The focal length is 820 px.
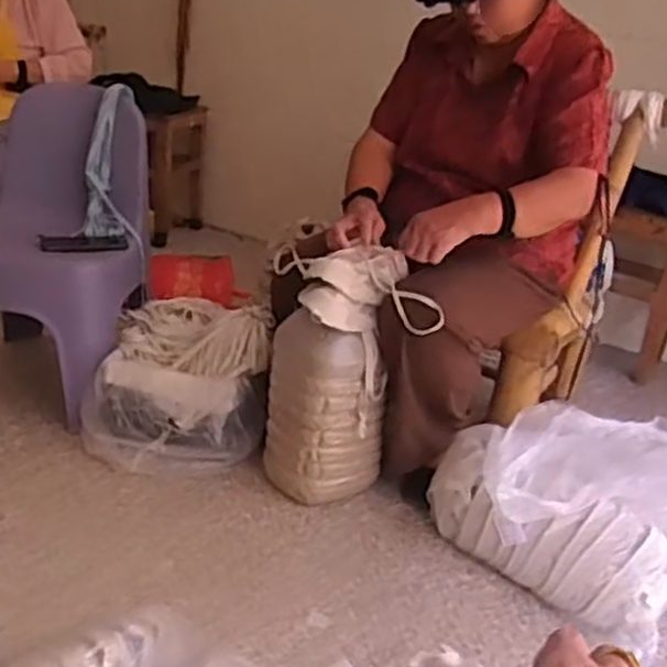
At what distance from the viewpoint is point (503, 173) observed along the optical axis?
1.40 meters

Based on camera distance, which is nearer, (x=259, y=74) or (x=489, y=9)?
(x=489, y=9)

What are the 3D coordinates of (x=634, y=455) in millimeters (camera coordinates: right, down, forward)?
(452, 184, 1259)

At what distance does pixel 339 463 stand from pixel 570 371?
0.55m

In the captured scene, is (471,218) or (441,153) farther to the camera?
(441,153)

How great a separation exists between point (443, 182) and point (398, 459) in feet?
1.59

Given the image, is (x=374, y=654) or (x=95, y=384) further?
(x=95, y=384)

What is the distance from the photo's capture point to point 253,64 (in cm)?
260.3

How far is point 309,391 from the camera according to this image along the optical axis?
4.392 ft

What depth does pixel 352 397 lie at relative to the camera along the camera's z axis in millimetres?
1351

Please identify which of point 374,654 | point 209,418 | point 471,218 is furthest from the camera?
point 209,418

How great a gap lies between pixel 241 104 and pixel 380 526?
1679 millimetres

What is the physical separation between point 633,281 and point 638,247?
3.87 inches

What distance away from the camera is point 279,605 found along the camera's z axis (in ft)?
3.90

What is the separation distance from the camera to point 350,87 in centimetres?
254.8

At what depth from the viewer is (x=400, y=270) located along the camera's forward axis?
4.452 ft

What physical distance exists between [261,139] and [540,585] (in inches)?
72.06

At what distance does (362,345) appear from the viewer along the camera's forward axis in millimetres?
1333

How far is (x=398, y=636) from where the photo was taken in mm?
1158

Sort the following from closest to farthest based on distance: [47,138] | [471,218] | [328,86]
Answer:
[471,218], [47,138], [328,86]

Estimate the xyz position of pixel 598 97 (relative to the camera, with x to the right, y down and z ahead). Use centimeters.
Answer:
(41.2, -36.7, 133.6)

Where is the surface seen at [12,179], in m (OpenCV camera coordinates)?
(-0.631, -0.302, 1.607)

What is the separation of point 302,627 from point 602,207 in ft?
3.16
